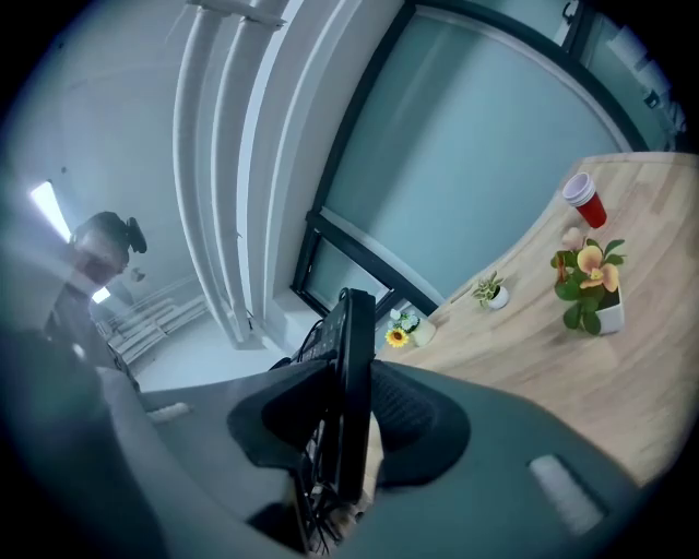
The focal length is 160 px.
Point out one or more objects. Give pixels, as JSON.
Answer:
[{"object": "keyboard", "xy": [352, 360]}]

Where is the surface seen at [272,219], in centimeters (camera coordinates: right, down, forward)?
(-53.7, -41.5, 105.2)

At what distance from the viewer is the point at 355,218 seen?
1106 millimetres

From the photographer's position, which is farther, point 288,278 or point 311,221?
point 288,278

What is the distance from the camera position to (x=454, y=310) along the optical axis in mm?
569

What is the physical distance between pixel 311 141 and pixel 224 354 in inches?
107.59

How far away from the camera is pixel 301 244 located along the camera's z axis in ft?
4.644

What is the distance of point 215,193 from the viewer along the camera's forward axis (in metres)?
0.684

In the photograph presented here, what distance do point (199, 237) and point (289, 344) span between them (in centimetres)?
169.6

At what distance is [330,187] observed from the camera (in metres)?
1.076

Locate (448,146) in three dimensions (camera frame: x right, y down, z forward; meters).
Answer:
(0.494, -0.665, 0.622)

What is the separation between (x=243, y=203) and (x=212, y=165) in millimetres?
360

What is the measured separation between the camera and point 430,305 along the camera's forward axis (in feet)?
3.411

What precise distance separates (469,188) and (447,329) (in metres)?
0.709

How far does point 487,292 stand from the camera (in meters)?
0.348

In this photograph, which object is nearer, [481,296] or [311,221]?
[481,296]

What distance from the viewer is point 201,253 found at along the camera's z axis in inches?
32.05

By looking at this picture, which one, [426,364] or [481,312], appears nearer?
[481,312]
